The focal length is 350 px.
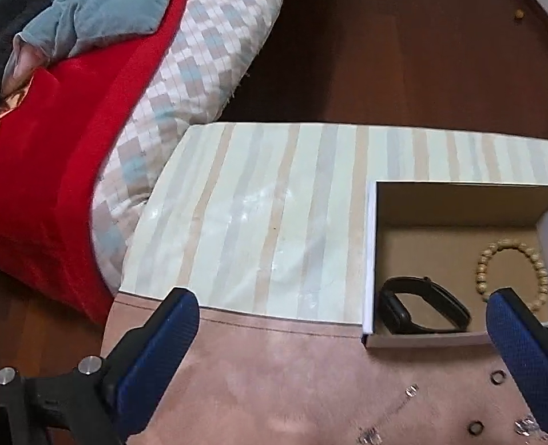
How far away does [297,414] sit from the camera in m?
0.252

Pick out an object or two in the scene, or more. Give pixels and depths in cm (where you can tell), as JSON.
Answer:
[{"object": "wooden bead bracelet", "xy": [513, 266]}, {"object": "bed", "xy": [110, 40], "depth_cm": 51.0}, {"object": "pink mat", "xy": [253, 406], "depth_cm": 26.2}, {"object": "black wristband", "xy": [424, 306], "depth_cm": 26.8}]

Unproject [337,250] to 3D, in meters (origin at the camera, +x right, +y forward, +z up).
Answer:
(0.057, 0.312, -0.026)

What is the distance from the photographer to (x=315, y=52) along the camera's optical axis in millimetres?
1162

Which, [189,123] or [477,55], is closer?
[189,123]

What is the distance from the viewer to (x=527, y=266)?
0.259 m

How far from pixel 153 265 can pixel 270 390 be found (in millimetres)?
168

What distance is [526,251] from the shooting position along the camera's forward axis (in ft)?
0.859

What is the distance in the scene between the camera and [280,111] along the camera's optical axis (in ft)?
3.412

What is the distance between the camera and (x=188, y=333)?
0.359ft

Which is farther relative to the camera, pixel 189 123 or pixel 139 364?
pixel 189 123

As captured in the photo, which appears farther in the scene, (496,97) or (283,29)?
(283,29)

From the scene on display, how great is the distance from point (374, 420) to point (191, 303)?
0.205m

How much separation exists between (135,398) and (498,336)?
10.6 cm

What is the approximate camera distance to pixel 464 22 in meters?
1.137

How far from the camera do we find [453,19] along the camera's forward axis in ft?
3.804

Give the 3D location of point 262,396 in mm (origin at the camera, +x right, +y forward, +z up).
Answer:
(-14, 265, -143)

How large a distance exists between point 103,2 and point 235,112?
0.615m
